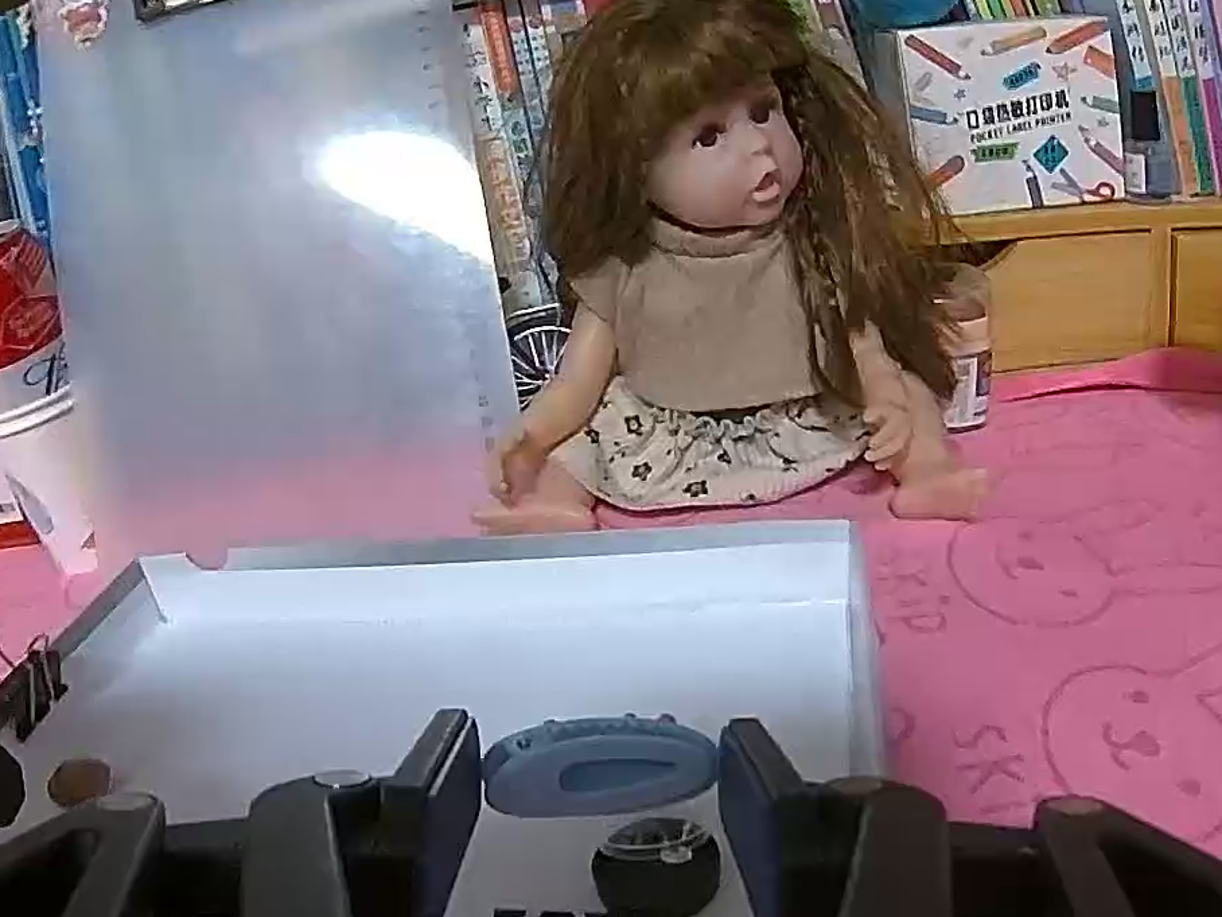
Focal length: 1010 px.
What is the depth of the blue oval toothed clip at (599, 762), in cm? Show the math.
Real span: about 1.5 cm
Opposite edges: (597, 717), (603, 815)
Span in the image = sqrt((603 - 597)^2 + (815 - 717)^2) = 98 px
Distance from the camera = focal length * real span / span in the image = 1010 * 1.5 / 98 = 15.5 cm
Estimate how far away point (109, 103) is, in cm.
44.3
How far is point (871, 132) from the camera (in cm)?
39.9
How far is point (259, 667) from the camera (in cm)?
36.8
